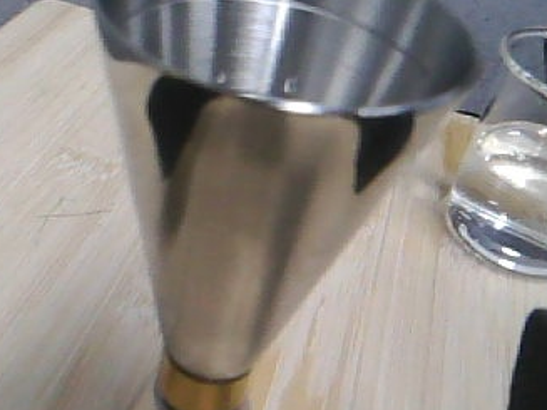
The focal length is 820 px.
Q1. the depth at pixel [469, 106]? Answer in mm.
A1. It's 371 millimeters away.

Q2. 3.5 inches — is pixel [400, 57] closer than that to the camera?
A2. nope

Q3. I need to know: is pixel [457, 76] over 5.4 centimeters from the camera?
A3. yep

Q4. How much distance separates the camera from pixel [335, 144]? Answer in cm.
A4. Approximately 9 centimeters.

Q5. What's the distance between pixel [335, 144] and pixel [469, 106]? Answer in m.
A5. Around 0.30 meters.

